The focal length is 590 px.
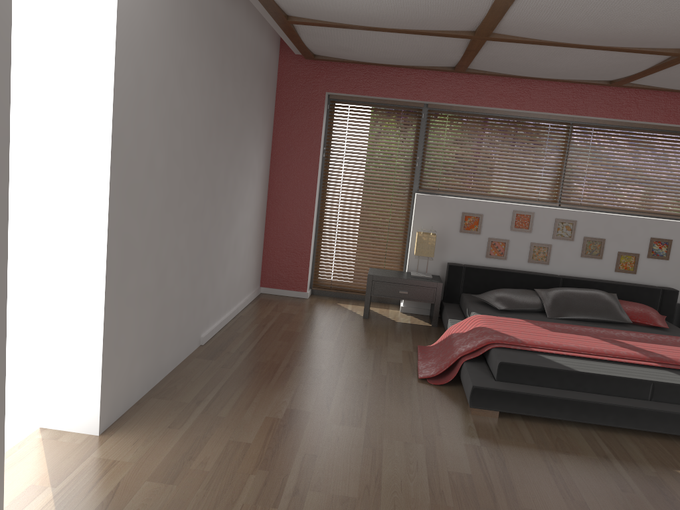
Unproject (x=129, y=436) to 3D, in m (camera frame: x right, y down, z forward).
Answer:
(-1.02, 0.88, 2.86)

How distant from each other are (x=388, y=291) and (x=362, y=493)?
3.05 m

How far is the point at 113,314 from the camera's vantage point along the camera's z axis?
2.84 m

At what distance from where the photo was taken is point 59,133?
8.68 ft

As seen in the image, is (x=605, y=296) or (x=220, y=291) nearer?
(x=220, y=291)

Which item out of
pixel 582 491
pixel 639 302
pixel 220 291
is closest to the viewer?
pixel 582 491

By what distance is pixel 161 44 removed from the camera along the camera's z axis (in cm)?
304

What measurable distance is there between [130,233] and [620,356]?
124 inches

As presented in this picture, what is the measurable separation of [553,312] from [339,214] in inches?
92.7

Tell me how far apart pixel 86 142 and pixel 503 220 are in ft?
13.6

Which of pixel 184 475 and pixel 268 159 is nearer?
pixel 184 475

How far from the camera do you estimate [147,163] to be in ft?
9.96

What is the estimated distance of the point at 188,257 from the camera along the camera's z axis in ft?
12.6

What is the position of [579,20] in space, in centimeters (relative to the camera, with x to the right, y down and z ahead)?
(133, -131, 328)

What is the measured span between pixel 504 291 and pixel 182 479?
3.46 m

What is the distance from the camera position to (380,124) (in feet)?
19.7

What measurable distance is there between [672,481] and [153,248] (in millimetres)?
2959

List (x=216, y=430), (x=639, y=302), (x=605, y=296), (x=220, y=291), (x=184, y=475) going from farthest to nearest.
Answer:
(x=639, y=302)
(x=605, y=296)
(x=220, y=291)
(x=216, y=430)
(x=184, y=475)

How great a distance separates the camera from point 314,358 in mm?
4286

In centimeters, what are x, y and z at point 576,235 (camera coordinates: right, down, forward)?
(229, -19, 571)

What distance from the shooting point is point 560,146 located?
19.5 ft

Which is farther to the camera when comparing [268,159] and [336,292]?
[336,292]

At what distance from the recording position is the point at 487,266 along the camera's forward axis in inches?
230
